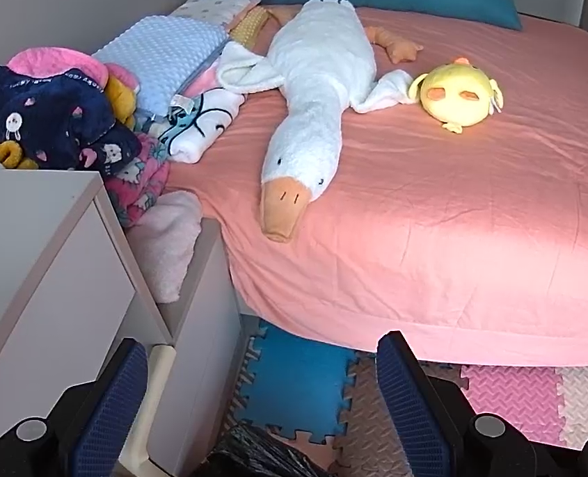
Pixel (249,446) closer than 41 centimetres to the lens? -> No
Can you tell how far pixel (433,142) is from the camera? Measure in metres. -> Roughly 0.892 metres.
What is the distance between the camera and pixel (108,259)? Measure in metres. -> Close to 0.433 metres.
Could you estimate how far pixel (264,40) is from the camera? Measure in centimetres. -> It's 132.9 centimetres away.
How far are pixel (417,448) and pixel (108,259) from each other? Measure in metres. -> Somewhere around 0.414 metres.
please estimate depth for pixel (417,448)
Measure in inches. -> It's about 3.5 inches away.
